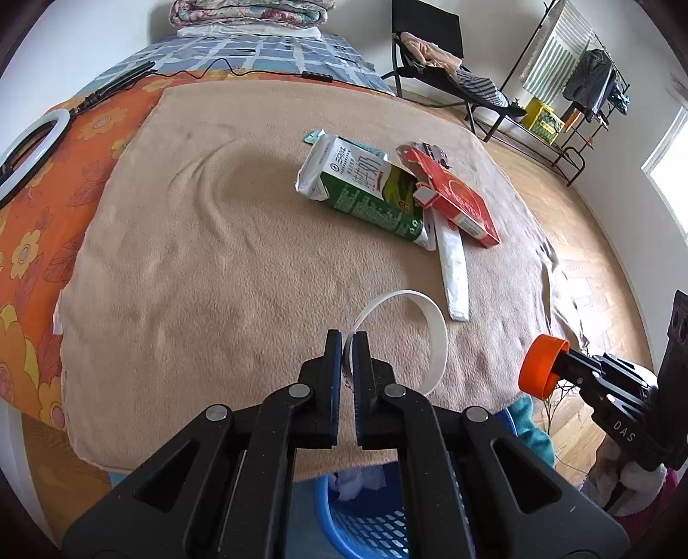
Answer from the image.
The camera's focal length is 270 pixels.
Would you say the orange cap at column 537, row 366 sits under 9.1 cm away from the camera? Yes or no?
Answer:
No.
So which is further, the tan blanket at column 214, row 267 or the white packet at column 452, row 267? Tell me briefly.
Answer:
The farther one is the white packet.
Depth of the red box at column 460, row 201 from the viewer? Tell me briefly.
Answer:
Roughly 23.9 cm.
Work out which of the green milk carton at column 366, row 184 and the white wristband at column 434, row 331 is closer to the camera. Tell me briefly.
Answer:
the white wristband
Depth comparison between the surface at column 456, row 334 and the surface at column 387, row 58: which is farther? Tell me briefly.
Answer:
The surface at column 387, row 58 is further.
